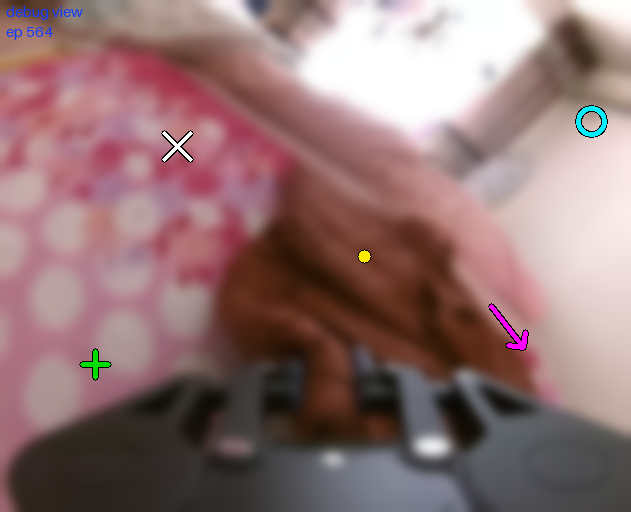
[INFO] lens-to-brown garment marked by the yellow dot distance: 16.0 inches
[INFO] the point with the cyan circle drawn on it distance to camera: 73.3 inches
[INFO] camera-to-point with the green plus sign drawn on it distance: 6.1 inches
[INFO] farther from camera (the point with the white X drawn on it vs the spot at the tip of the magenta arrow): The spot at the tip of the magenta arrow
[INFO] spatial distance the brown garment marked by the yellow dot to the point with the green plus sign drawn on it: 12.6 inches
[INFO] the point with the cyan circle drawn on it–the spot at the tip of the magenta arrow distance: 95.0 inches
